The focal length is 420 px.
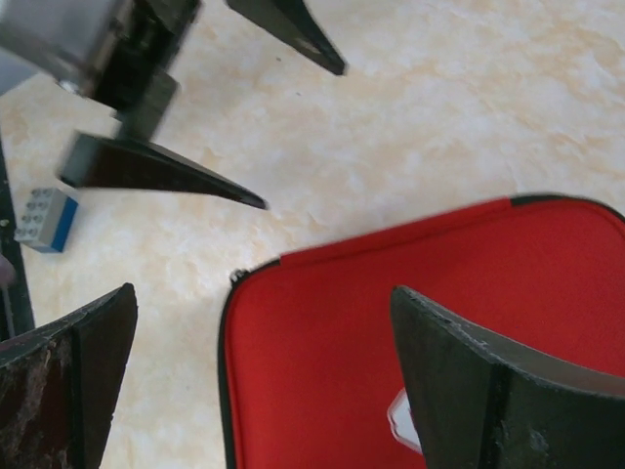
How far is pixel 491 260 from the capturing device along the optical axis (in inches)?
10.43

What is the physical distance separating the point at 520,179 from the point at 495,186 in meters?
0.022

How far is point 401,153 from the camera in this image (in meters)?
0.417

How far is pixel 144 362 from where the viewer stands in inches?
14.82

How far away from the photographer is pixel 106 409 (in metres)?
0.116

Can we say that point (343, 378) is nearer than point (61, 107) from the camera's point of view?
Yes

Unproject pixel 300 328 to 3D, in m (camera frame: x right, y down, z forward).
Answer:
(-0.008, 0.060, 0.269)

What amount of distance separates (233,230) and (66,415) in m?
0.329

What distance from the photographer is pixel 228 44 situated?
1.746 ft

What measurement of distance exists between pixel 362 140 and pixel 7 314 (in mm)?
426

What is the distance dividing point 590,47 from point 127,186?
0.453 m

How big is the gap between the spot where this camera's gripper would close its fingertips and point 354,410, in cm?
13.1

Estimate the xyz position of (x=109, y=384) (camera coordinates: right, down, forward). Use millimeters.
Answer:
(-59, 44, 118)

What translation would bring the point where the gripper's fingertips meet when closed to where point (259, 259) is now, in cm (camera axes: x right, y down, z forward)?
(-3.3, 0.2, 25.1)

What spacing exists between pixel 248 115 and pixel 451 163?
22.4 cm

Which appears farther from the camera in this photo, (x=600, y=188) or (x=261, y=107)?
(x=261, y=107)

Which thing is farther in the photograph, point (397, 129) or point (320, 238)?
point (397, 129)

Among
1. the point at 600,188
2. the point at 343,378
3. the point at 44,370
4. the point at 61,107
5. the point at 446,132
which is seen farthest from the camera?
the point at 61,107

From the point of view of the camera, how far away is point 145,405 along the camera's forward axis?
360mm

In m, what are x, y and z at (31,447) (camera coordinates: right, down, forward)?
(-0.056, 0.042, 0.078)

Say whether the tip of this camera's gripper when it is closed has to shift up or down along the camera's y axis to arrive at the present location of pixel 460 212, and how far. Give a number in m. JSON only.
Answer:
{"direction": "up", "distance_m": 0.036}

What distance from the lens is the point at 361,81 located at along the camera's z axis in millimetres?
465

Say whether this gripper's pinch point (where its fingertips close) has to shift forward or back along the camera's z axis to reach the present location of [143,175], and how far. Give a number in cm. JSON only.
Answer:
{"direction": "forward", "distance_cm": 4.0}

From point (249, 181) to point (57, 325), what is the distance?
349mm

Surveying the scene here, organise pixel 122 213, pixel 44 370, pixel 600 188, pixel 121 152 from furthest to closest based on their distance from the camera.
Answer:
1. pixel 122 213
2. pixel 600 188
3. pixel 121 152
4. pixel 44 370

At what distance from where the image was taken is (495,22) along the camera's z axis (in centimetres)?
46.2

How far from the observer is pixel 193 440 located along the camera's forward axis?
0.341m
